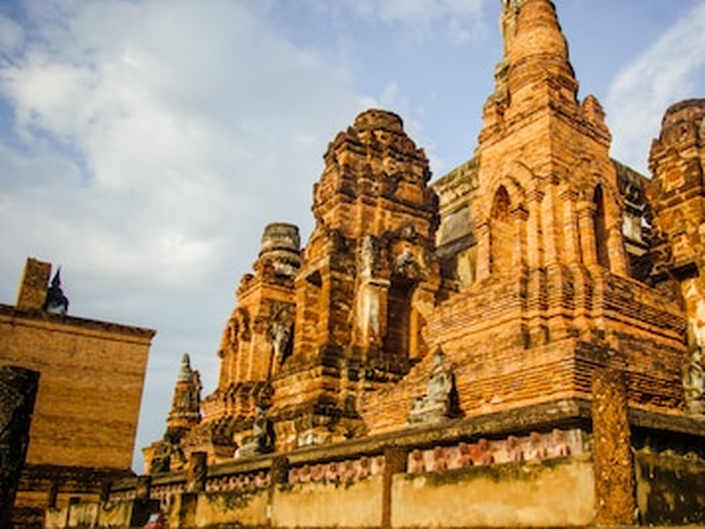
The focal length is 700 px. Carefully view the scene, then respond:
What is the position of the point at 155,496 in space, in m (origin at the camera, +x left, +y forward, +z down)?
(4.08, 15.14, 4.85)

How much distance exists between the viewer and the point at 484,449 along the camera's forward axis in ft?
22.6

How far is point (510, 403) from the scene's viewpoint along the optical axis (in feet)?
31.4

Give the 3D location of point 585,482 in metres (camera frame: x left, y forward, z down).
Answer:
(-1.54, 4.49, 1.44)

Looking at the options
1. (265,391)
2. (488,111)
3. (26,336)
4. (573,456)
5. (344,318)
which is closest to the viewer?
(573,456)

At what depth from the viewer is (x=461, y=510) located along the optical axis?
5.35m

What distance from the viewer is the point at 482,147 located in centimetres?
1378

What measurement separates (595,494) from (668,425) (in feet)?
7.87

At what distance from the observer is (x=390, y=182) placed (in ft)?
66.3

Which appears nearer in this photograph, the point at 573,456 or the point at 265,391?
the point at 573,456

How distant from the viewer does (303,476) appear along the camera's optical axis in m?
9.31

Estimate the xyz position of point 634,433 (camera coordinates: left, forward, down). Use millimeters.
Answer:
(-2660, 6362, 1589)

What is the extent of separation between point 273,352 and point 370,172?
6.41 m

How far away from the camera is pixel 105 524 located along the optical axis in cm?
1258

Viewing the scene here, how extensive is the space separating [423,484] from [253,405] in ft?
50.9

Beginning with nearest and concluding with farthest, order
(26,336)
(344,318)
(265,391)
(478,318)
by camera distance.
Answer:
(478,318) → (344,318) → (265,391) → (26,336)

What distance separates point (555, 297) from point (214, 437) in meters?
12.2

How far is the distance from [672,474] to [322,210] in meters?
16.4

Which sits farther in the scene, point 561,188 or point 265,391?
point 265,391

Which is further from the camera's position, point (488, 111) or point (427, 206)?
point (427, 206)

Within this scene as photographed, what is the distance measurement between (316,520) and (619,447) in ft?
12.2

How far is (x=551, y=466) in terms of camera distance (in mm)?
4772

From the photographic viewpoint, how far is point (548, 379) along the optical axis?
30.0 ft
